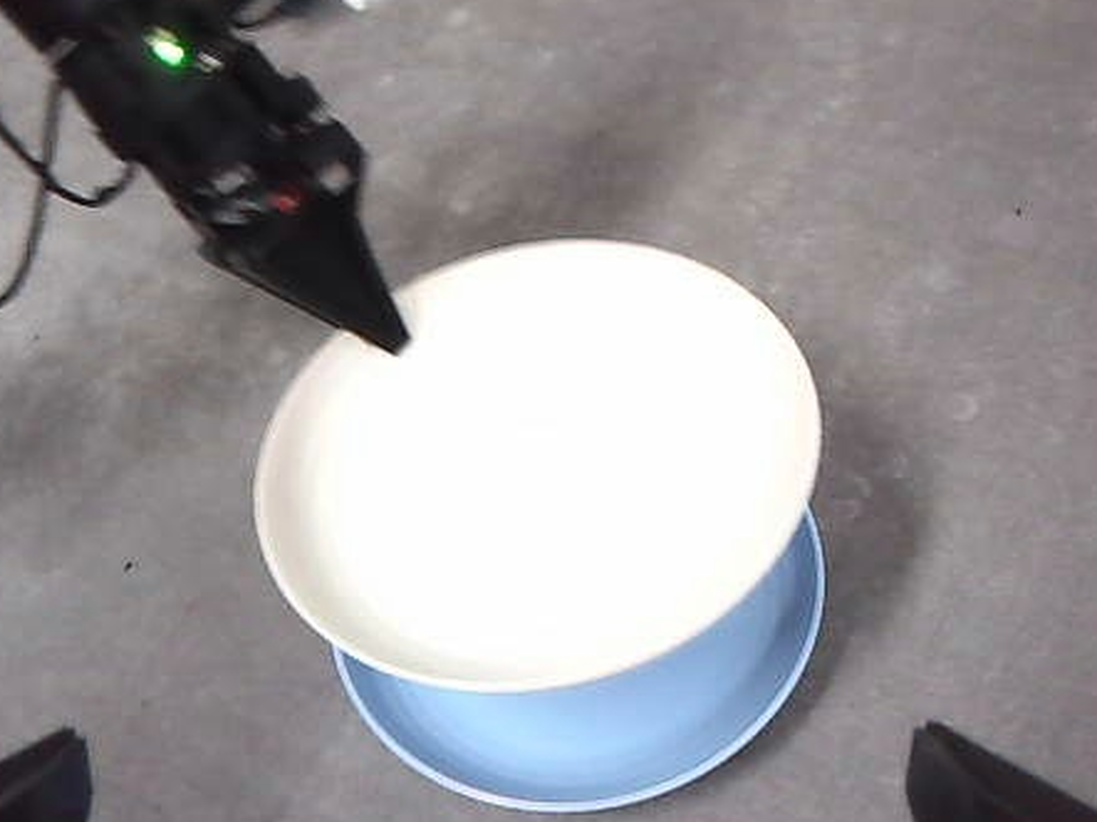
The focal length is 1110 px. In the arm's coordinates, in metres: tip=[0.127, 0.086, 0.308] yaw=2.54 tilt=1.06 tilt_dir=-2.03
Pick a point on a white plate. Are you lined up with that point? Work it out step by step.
White plate: pixel (538, 461)
Spot straight below the gripper: below the image
Error right in the image ~ -0.032 m
Error up in the image ~ 0.215 m
Image right, in the arm's axes = (cos(yaw), sin(yaw)) = (cos(2.54), sin(2.54)) = (-0.824, 0.566)
Image up, in the arm's axes = (-sin(yaw), cos(yaw)) = (-0.566, -0.824)
Move = error right * image right + error up * image up = -0.032 * (-0.824, 0.566) + 0.215 * (-0.566, -0.824) = (-0.095, -0.195) m
Goal = tip + move = (0.127, 0.086) + (-0.095, -0.195) = (0.032, -0.109) m
Length of the move = sqrt((-0.095)**2 + (-0.195)**2) = 0.217 m
Lined up (within 0.02 m)? 0.217 >= 0.02, so no
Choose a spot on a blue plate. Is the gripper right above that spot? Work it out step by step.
Blue plate: pixel (677, 734)
Spot straight below the gripper: below the image
Error right in the image ~ 0.005 m
Error up in the image ~ 0.138 m
Image right, in the arm's axes = (cos(yaw), sin(yaw)) = (cos(2.54), sin(2.54)) = (-0.824, 0.566)
Image up, in the arm's axes = (-sin(yaw), cos(yaw)) = (-0.566, -0.824)
Move = error right * image right + error up * image up = 0.005 * (-0.824, 0.566) + 0.138 * (-0.566, -0.824) = (-0.082, -0.111) m
Goal = tip + move = (0.127, 0.086) + (-0.082, -0.111) = (0.045, -0.025) m
Length of the move = sqrt((-0.082)**2 + (-0.111)**2) = 0.138 m
Lined up (within 0.02 m)? 0.138 >= 0.02, so no
